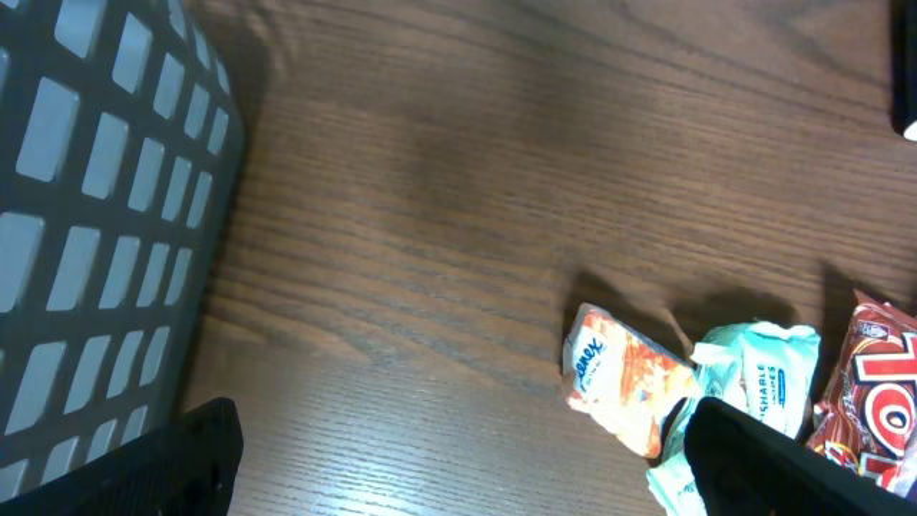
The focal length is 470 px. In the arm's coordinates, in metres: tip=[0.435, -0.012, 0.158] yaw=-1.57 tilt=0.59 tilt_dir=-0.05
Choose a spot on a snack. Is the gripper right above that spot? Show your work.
Snack: pixel (628, 381)
Going straight down, the gripper lands at: (449, 359)
Gap right in the image: about 0.085 m
Gap up in the image: about -0.006 m
Image right, in the arm's axes = (cos(yaw), sin(yaw)) = (cos(-1.57), sin(-1.57)) = (0.001, -1.000)
Image up, in the arm's axes = (-sin(yaw), cos(yaw)) = (1.000, 0.001)
Move = gap right * image right + gap up * image up = 0.085 * (0.001, -1.000) + (-0.006) * (1.000, 0.001) = (-0.006, -0.085) m
New position = tip + move = (0.435, -0.012) + (-0.006, -0.085) = (0.429, -0.097) m
Distance to move = sqrt((-0.006)^2 + (-0.085)^2) = 0.085 m
Lined up (within 0.02 m)? 0.085 >= 0.02, so no
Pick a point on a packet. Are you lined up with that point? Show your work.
Packet: pixel (755, 357)
Going straight down, the gripper lands at: (449, 359)
Gap right in the image: about 0.148 m
Gap up in the image: about 0.005 m
Image right, in the arm's axes = (cos(yaw), sin(yaw)) = (cos(-1.57), sin(-1.57)) = (0.001, -1.000)
Image up, in the arm's axes = (-sin(yaw), cos(yaw)) = (1.000, 0.001)
Move = gap right * image right + gap up * image up = 0.148 * (0.001, -1.000) + 0.005 * (1.000, 0.001) = (0.005, -0.148) m
New position = tip + move = (0.435, -0.012) + (0.005, -0.148) = (0.440, -0.160) m
Distance to move = sqrt(0.005^2 + (-0.148)^2) = 0.148 m
Lined up (within 0.02 m)? 0.148 >= 0.02, so no
